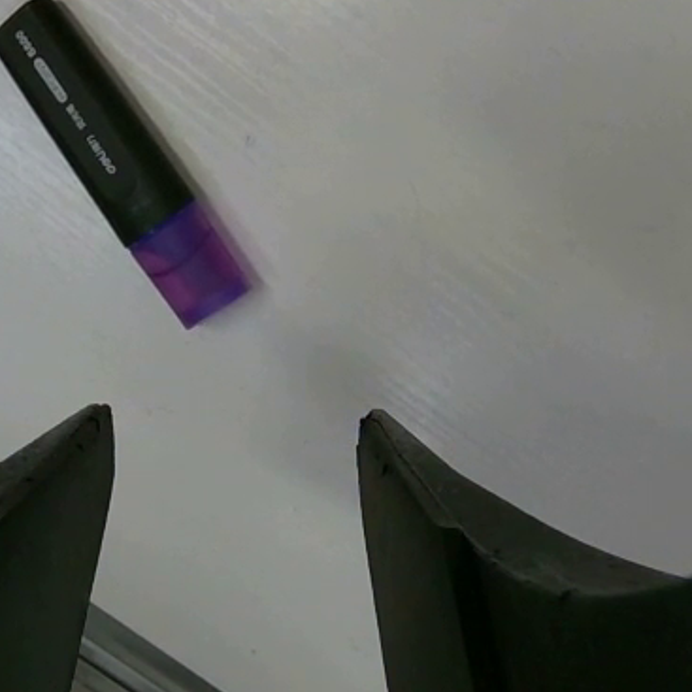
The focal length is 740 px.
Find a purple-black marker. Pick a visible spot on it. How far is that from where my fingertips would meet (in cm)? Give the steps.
Where the fingertips would meet: pixel (232, 423), depth ≈ 14.9 cm
Purple-black marker: pixel (91, 121), depth ≈ 21.5 cm
Forward = object depth − fingertip depth = 21.5 − 14.9 = 6.6 cm
Right of the fingertips ≈ -4.4 cm
Down from the fingertips ≈ -7.9 cm
Straight-line distance = √(forward² + right² + down²) = √(6.6² + (-4.4)² + (-7.9)²) = 11.2 cm
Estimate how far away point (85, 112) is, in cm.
21.5
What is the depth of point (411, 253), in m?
0.223
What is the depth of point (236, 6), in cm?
20.7
